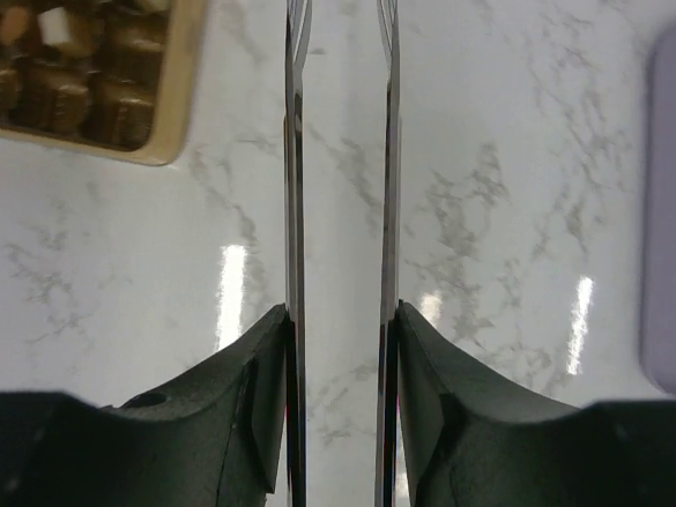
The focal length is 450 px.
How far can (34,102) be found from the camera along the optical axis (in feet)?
0.99

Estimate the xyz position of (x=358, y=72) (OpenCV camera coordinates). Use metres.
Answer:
(0.016, -0.138, 0.345)

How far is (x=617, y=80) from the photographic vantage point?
1.177 ft

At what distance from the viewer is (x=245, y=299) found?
35.2 centimetres

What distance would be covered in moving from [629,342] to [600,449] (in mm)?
415

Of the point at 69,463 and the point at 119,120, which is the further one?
the point at 119,120

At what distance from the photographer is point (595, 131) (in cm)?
36.1

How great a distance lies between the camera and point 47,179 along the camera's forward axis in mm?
336

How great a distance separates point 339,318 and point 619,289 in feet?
0.78

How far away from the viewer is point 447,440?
7.1cm

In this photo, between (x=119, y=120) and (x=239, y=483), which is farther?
(x=119, y=120)

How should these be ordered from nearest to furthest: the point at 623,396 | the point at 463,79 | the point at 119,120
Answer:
the point at 119,120 < the point at 463,79 < the point at 623,396

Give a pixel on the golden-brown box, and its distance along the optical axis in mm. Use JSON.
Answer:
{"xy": [168, 106], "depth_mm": 292}

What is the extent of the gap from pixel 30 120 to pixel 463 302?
335mm

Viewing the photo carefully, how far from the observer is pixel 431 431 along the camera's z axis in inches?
3.29

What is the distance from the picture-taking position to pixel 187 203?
344mm

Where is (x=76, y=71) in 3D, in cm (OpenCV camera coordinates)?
(-17.7, -12.3, 30.7)

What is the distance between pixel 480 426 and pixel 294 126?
0.31m
